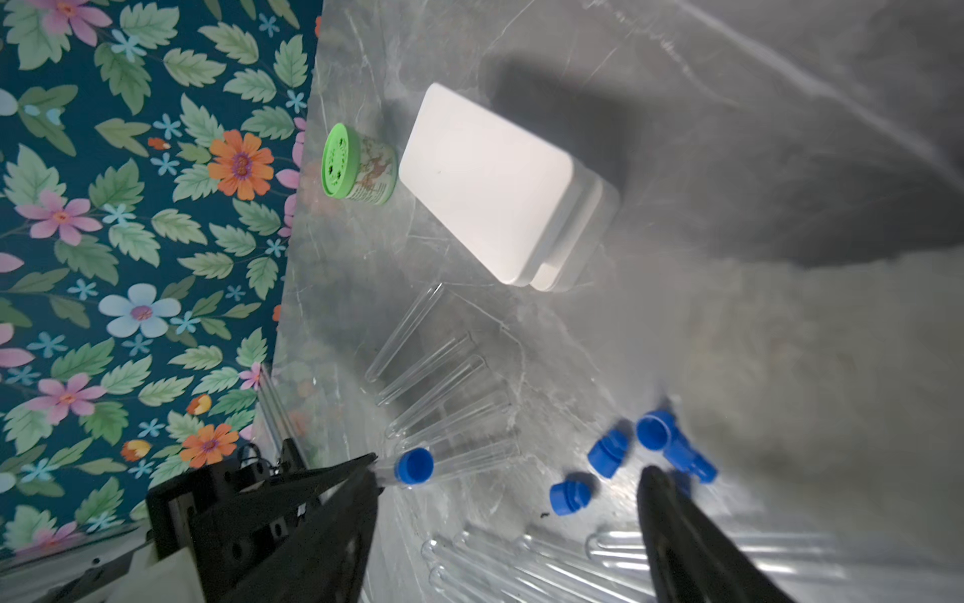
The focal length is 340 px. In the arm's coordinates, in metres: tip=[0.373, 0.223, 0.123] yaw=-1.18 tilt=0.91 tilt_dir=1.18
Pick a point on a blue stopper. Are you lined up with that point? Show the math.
Blue stopper: pixel (607, 455)
Spot straight below the gripper: (629, 428)
Gap right in the picture: about -0.014 m
Gap up in the picture: about -0.017 m
Picture right, in the arm's axes = (cos(yaw), sin(yaw)) = (cos(-1.18), sin(-1.18)) = (0.381, -0.925)
Picture up, in the arm's axes = (-sin(yaw), cos(yaw)) = (0.925, 0.381)
Move = gap right * picture right + gap up * picture up = -0.014 * (0.381, -0.925) + (-0.017) * (0.925, 0.381) = (-0.021, 0.006) m
Goal = tip + move = (0.373, 0.223) + (-0.021, 0.006) = (0.352, 0.229) m
Distance to move = sqrt((-0.021)^2 + 0.006^2) = 0.022 m
Lined up (within 0.02 m)? 0.022 >= 0.02, so no
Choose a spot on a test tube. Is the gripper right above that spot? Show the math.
Test tube: pixel (430, 296)
Spot straight below the gripper: (629, 428)
Gap right in the picture: about -0.181 m
Gap up in the picture: about 0.075 m
Picture right, in the arm's axes = (cos(yaw), sin(yaw)) = (cos(-1.18), sin(-1.18)) = (0.381, -0.925)
Picture up, in the arm's axes = (-sin(yaw), cos(yaw)) = (0.925, 0.381)
Move = gap right * picture right + gap up * picture up = -0.181 * (0.381, -0.925) + 0.075 * (0.925, 0.381) = (0.000, 0.196) m
Goal = tip + move = (0.373, 0.223) + (0.000, 0.196) = (0.373, 0.419) m
Distance to move = sqrt(0.000^2 + 0.196^2) = 0.196 m
Lined up (within 0.02 m)? 0.196 >= 0.02, so no
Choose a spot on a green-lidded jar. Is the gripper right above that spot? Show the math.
Green-lidded jar: pixel (359, 174)
Spot straight below the gripper: (629, 428)
Gap right in the picture: about -0.242 m
Gap up in the picture: about 0.186 m
Picture right, in the arm's axes = (cos(yaw), sin(yaw)) = (cos(-1.18), sin(-1.18)) = (0.381, -0.925)
Picture up, in the arm's axes = (-sin(yaw), cos(yaw)) = (0.925, 0.381)
Move = gap right * picture right + gap up * picture up = -0.242 * (0.381, -0.925) + 0.186 * (0.925, 0.381) = (0.080, 0.295) m
Goal = tip + move = (0.373, 0.223) + (0.080, 0.295) = (0.453, 0.518) m
Distance to move = sqrt(0.080^2 + 0.295^2) = 0.306 m
Lined up (within 0.02 m)? 0.306 >= 0.02, so no
